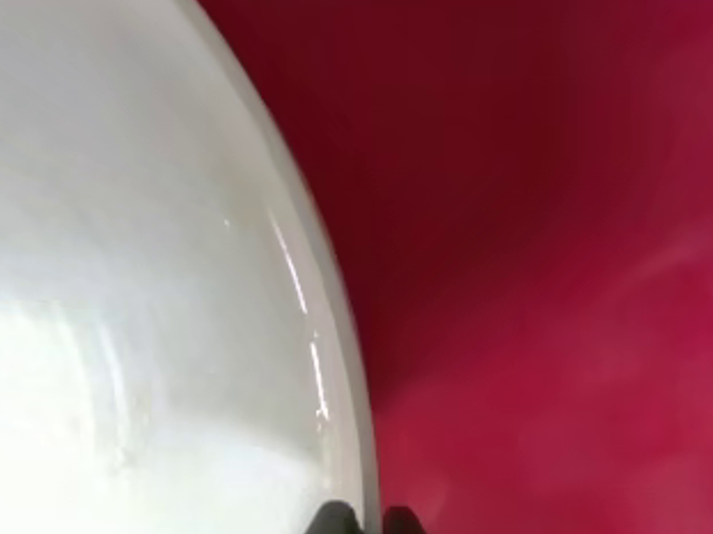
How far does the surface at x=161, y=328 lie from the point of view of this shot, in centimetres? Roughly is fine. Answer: About 12 centimetres.
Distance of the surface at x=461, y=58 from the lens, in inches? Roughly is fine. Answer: About 4 inches.
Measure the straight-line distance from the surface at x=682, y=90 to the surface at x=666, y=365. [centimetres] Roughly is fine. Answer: About 4 centimetres.
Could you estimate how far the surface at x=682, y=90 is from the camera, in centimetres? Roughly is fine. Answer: About 10 centimetres.
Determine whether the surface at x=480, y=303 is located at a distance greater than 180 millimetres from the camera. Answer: No.
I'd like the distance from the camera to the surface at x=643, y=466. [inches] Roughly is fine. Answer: About 4 inches.
